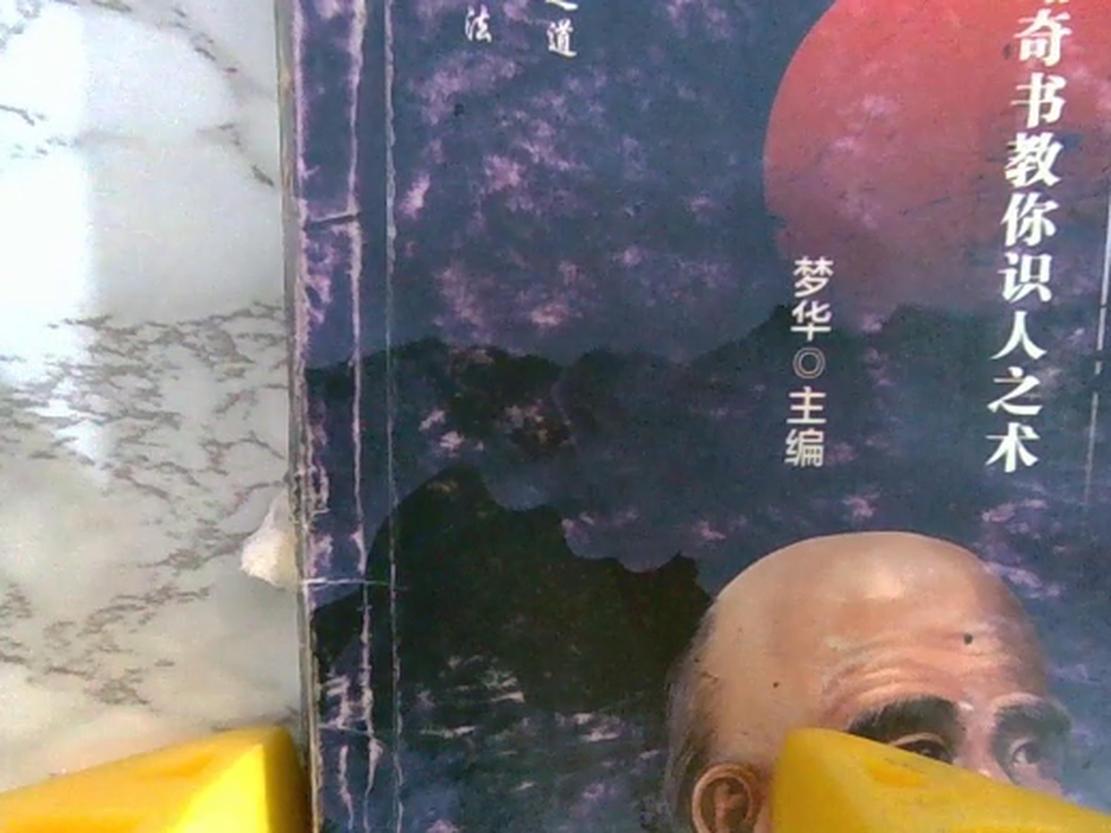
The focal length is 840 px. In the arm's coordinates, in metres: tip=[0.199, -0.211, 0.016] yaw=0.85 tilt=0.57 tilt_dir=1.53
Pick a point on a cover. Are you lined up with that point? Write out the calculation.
Cover: pixel (755, 394)
Spot straight below the gripper: (535, 769)
Gap right in the image ≈ 0.019 m
Gap up in the image ≈ 0.042 m
Image right, in the arm's axes = (cos(yaw), sin(yaw)) = (cos(0.85), sin(0.85)) = (0.660, 0.751)
Image up, in the arm's axes = (-sin(yaw), cos(yaw)) = (-0.751, 0.660)
Move = gap right × image right + gap up × image up = 0.019 × (0.660, 0.751) + 0.042 × (-0.751, 0.660) = (-0.019, 0.042) m
New position = tip + move = (0.199, -0.211) + (-0.019, 0.042) = (0.180, -0.169) m
Length of the move = √((-0.019)² + 0.042²) = 0.046 m
Lined up (within 0.02 m)? 0.046 ≥ 0.02, so no
